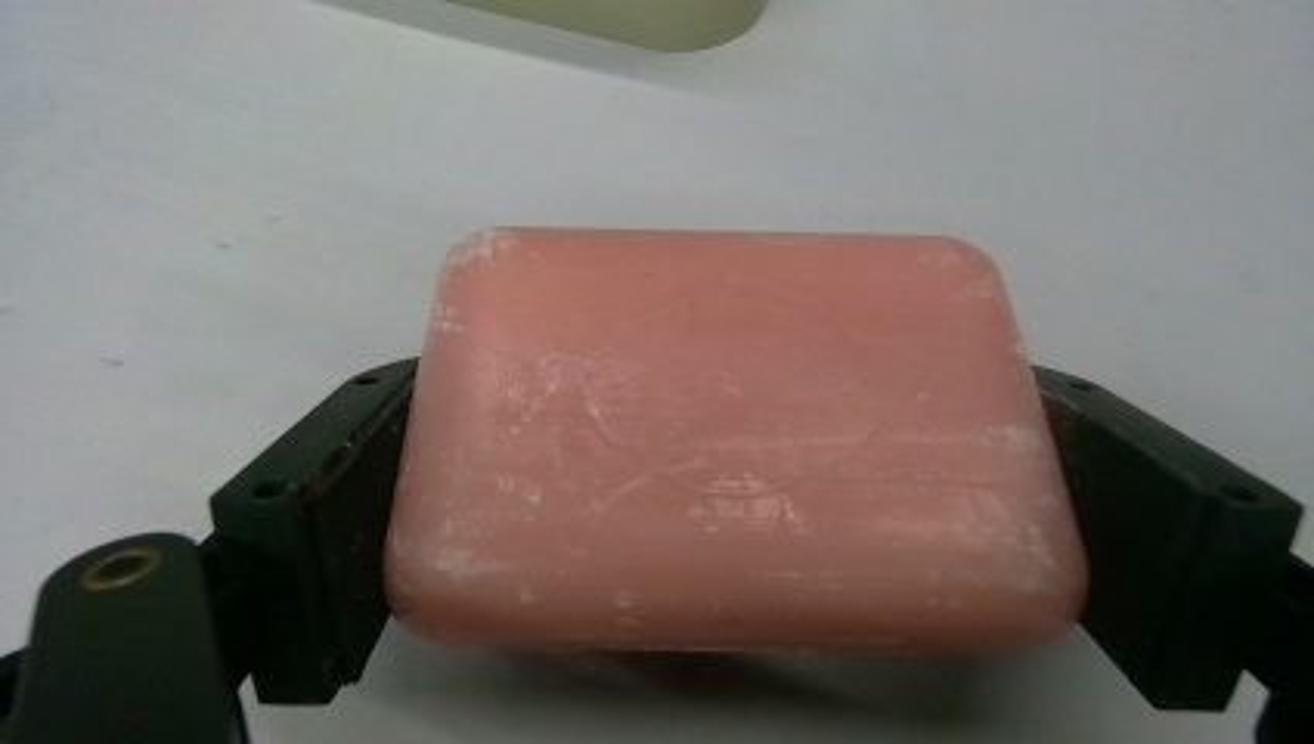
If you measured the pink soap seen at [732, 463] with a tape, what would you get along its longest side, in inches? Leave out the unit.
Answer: 3
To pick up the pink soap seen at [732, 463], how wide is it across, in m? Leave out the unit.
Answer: 0.05
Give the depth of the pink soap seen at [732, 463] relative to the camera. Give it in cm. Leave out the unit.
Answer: 7
